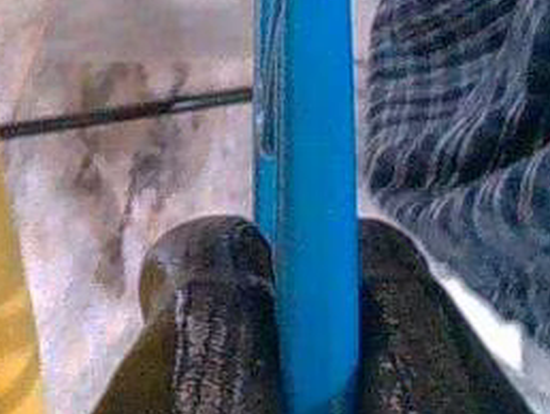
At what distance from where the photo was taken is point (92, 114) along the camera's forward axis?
0.94 meters

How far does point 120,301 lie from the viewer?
2.700 ft

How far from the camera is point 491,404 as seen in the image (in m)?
0.07

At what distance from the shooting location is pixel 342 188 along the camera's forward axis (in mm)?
76

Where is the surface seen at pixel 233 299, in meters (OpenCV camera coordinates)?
(-0.004, 0.008, 0.074)

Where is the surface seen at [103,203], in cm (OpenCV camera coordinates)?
(-17.8, -0.3, 87.9)

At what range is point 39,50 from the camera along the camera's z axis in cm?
98.2

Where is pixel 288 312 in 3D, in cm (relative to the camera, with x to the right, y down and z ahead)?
(0.1, 0.9, 7.1)

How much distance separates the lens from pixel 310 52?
3.12 inches

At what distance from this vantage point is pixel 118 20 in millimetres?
1025

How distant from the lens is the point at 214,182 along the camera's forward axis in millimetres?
913

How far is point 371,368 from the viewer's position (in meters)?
0.07

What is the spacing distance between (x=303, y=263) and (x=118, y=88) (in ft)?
3.02
